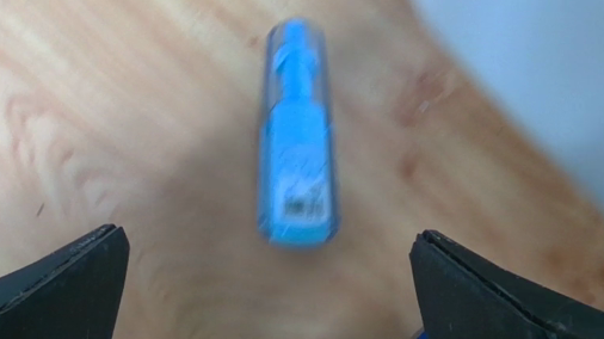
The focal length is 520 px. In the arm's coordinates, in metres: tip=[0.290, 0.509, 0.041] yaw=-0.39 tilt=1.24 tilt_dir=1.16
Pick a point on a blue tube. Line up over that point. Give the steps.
Blue tube: pixel (296, 136)
Going straight down, the gripper lands at: (266, 259)
Error right in the image: about 0.010 m
Error up in the image: about 0.040 m
Image right, in the arm's axes = (cos(yaw), sin(yaw)) = (cos(-0.39), sin(-0.39)) = (0.925, -0.380)
Image up, in the arm's axes = (-sin(yaw), cos(yaw)) = (0.380, 0.925)
Move = error right * image right + error up * image up = 0.010 * (0.925, -0.380) + 0.040 * (0.380, 0.925) = (0.024, 0.033) m
Goal = tip + move = (0.290, 0.509) + (0.024, 0.033) = (0.314, 0.542) m
Distance to move = sqrt(0.024^2 + 0.033^2) = 0.041 m
Lined up to begin with (within 0.02 m)? 0.041 >= 0.02, so no
